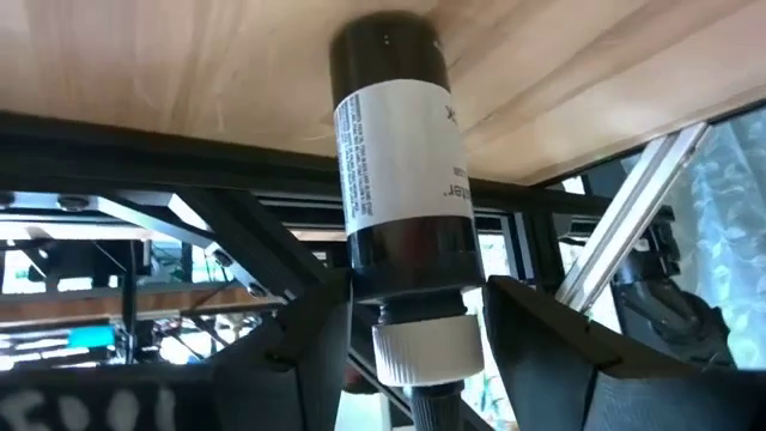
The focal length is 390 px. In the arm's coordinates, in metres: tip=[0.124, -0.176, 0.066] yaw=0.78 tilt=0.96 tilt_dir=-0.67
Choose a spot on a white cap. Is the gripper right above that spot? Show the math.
White cap: at (426, 348)
Spot straight below the gripper: (381, 89)
Gap right in the picture ≈ -0.004 m
Gap up in the picture ≈ 0.016 m, ignoring height (the point only appears below the landing spot because of the viewpoint)
Picture right, in the arm's axes = (cos(yaw), sin(yaw)) = (cos(0.78), sin(0.78)) = (0.711, 0.703)
Picture up, in the arm's axes = (-sin(yaw), cos(yaw)) = (-0.703, 0.711)
Move = gap right * picture right + gap up * picture up = -0.004 * (0.711, 0.703) + 0.016 * (-0.703, 0.711) = (-0.014, 0.009) m
Goal = tip + move = (0.124, -0.176) + (-0.014, 0.009) = (0.110, -0.167) m
Length of the move = sqrt((-0.014)^2 + 0.009^2) = 0.017 m
Lined up (within 0.02 m)? 0.017 < 0.02, so yes
